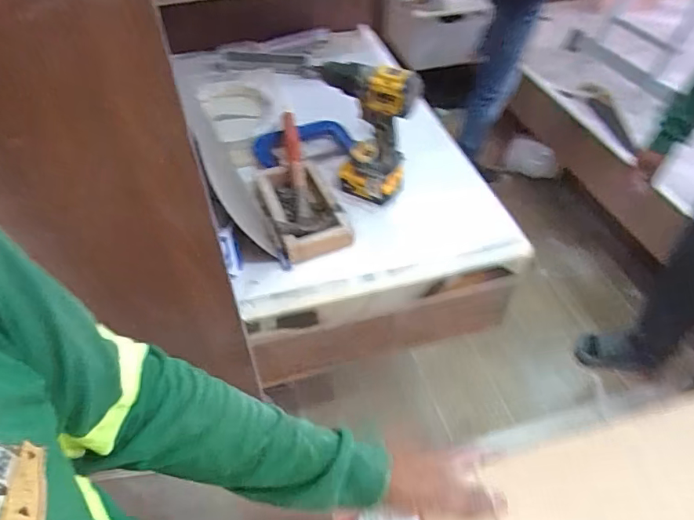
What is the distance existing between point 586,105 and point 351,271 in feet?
5.710

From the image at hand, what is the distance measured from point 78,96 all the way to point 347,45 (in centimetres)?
107.6

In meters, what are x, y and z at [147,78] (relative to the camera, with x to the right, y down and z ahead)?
(-0.181, -0.164, 0.440)

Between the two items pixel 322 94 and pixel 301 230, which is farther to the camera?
pixel 322 94

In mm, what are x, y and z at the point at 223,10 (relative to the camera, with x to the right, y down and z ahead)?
(-278, -563, 1094)

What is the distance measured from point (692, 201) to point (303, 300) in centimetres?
112.9

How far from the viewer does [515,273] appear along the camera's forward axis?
0.909 meters

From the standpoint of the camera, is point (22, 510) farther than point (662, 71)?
No

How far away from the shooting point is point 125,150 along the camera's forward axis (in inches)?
18.71

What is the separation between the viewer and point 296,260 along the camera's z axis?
0.834m

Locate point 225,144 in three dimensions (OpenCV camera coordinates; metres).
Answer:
(-0.248, -0.235, 0.995)

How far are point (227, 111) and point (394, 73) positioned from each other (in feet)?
1.519

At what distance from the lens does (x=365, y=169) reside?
35.80 inches

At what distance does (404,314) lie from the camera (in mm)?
890

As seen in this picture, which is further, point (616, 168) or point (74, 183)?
point (616, 168)

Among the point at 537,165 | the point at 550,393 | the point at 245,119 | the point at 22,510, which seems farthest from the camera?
the point at 537,165

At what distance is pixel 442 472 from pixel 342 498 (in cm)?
10.1

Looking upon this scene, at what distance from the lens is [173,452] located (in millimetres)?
432

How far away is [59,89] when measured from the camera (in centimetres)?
42.1

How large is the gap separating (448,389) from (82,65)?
63.64 inches

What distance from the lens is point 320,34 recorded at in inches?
50.74

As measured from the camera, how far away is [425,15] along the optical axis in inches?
85.51

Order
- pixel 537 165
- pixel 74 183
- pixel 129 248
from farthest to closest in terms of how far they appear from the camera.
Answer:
1. pixel 537 165
2. pixel 129 248
3. pixel 74 183
